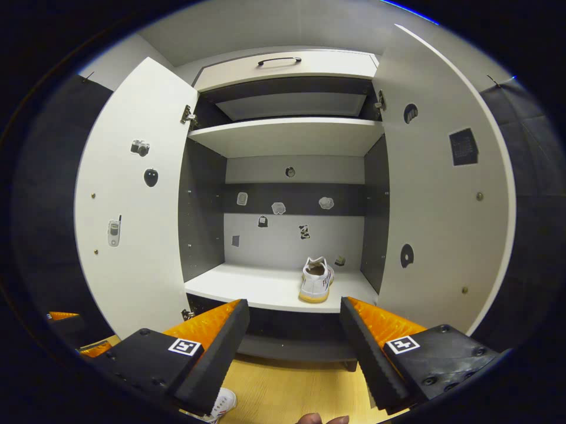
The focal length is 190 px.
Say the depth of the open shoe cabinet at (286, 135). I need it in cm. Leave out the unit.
45.3
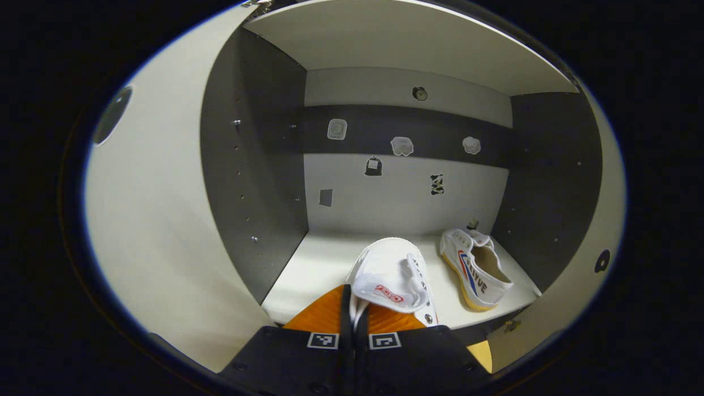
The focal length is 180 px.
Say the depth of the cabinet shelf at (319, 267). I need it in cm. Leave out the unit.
31.7
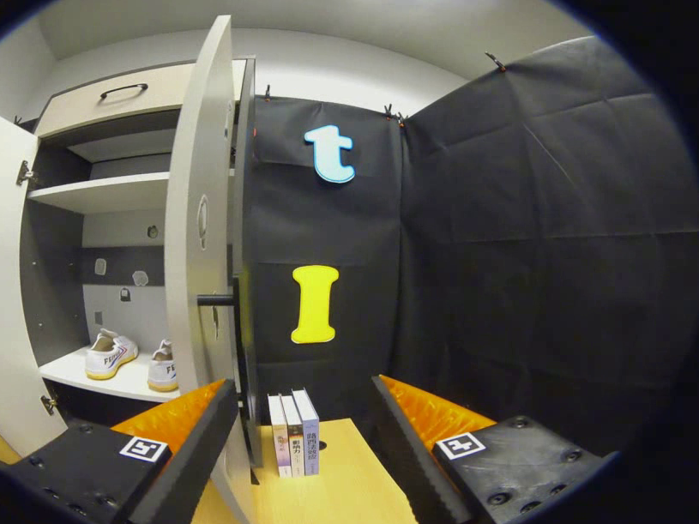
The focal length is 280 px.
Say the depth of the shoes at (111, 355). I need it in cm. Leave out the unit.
38.8
